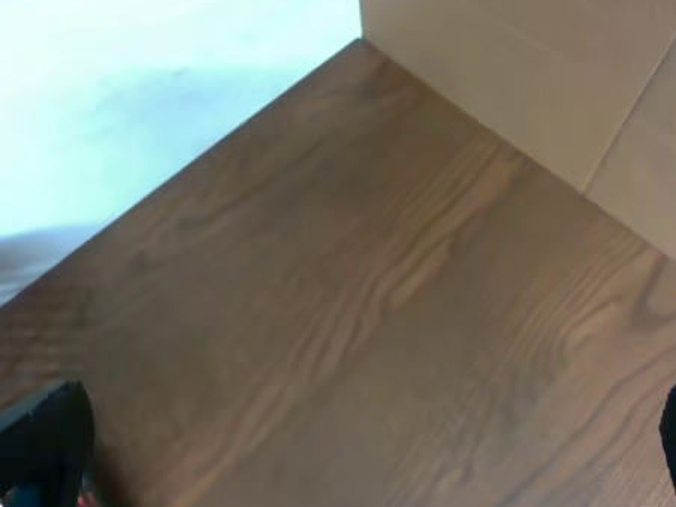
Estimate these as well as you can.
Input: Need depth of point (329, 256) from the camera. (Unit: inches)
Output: 24.0
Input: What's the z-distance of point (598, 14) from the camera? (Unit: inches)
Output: 16.2
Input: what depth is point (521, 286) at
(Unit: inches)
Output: 22.0
